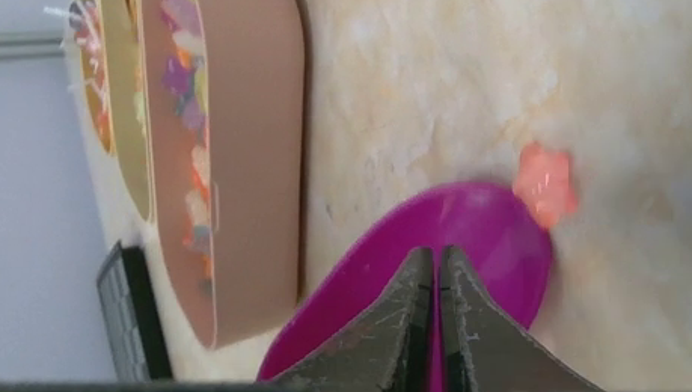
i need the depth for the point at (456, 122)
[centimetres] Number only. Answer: 19.1
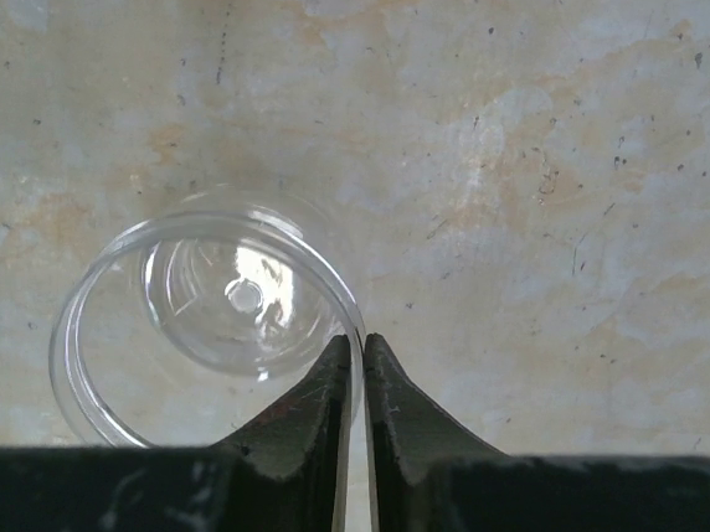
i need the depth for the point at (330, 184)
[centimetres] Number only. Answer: 19.0
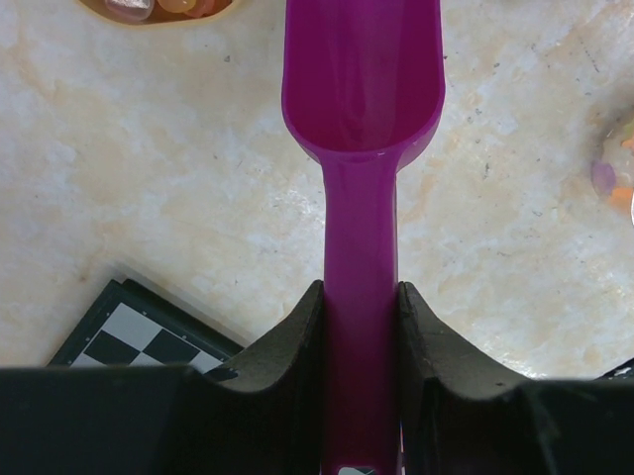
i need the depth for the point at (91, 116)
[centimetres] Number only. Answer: 29.1
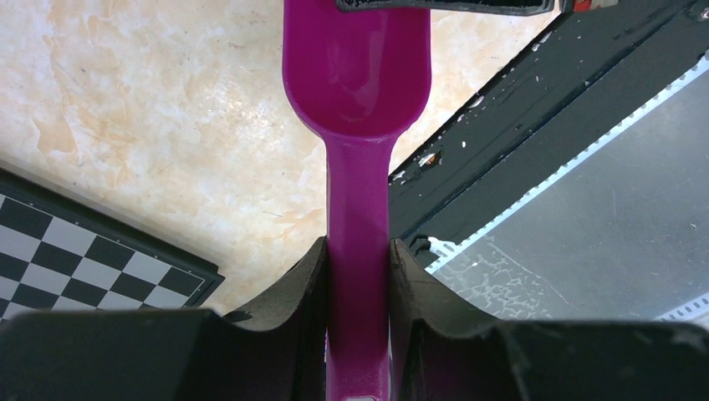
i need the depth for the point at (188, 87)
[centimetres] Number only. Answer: 27.8
